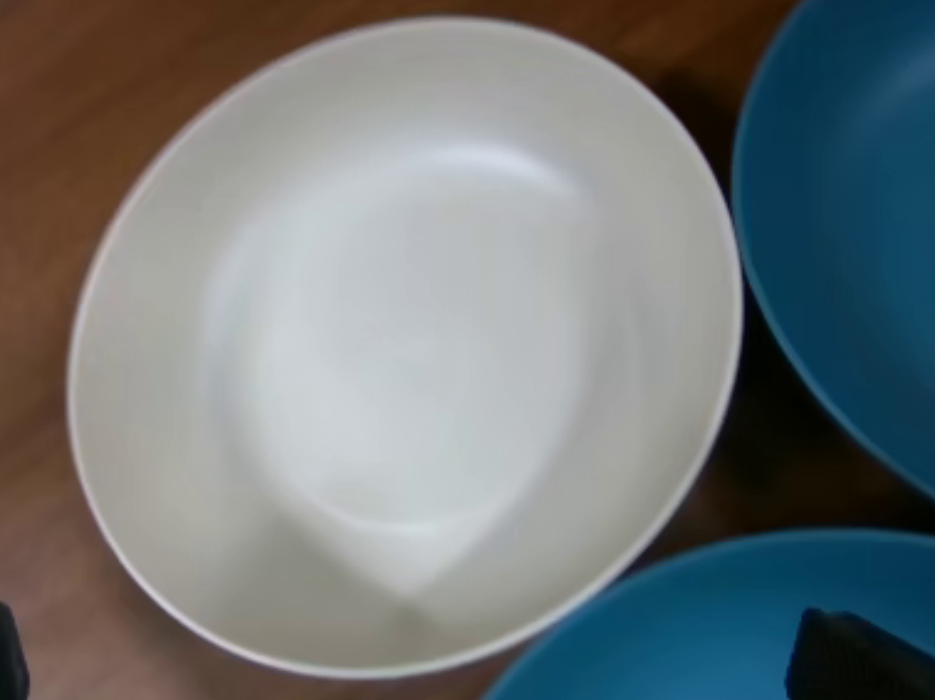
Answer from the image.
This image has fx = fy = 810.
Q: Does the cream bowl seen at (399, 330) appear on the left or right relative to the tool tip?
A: left
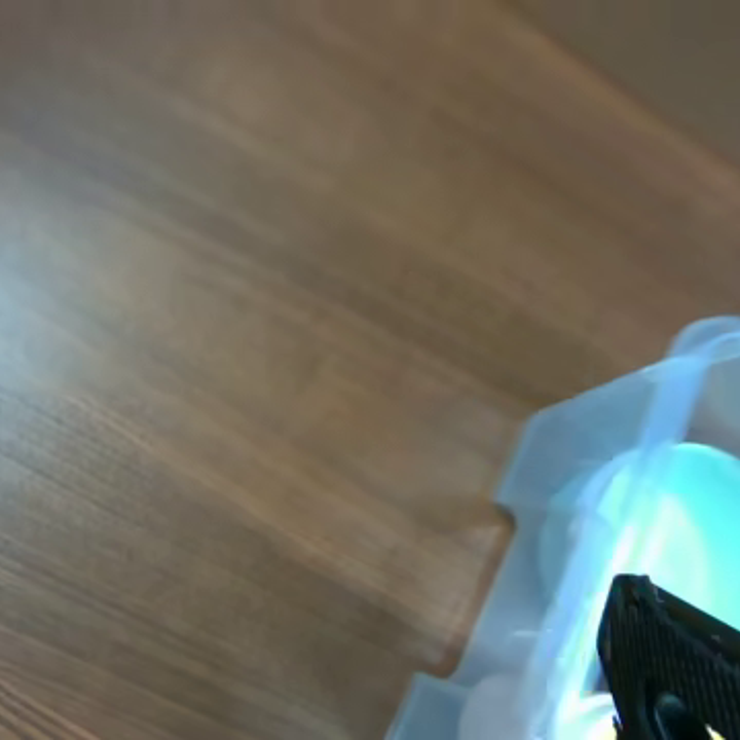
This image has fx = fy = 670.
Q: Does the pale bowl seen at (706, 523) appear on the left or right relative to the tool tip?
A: right
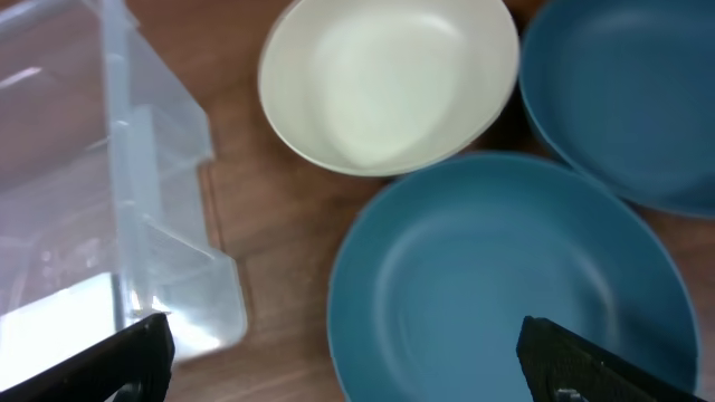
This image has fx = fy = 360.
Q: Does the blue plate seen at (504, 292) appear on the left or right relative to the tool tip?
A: right
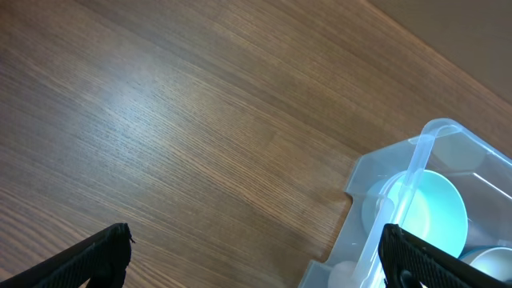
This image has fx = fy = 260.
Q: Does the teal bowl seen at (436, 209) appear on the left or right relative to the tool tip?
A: right
